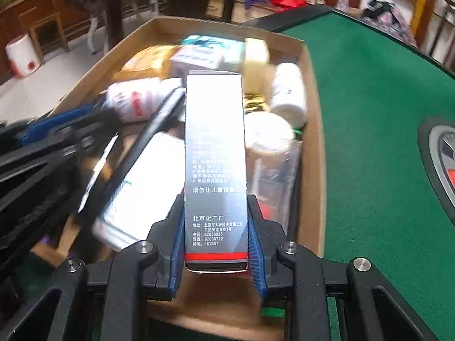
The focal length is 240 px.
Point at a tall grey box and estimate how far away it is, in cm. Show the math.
Position in the image: (215, 159)
Edge pixels: (185, 172), (246, 172)
Size in pixels = 246 − 185 = 61 px
True size ≈ 2.7 cm
Depth = focal length × true size ÷ size in pixels = 240 × 2.7 ÷ 61 = 10.6 cm
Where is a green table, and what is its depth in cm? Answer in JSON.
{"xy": [374, 88], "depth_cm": 28.8}
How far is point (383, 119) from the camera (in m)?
0.24
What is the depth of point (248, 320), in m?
0.11
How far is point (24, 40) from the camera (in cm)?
163.7
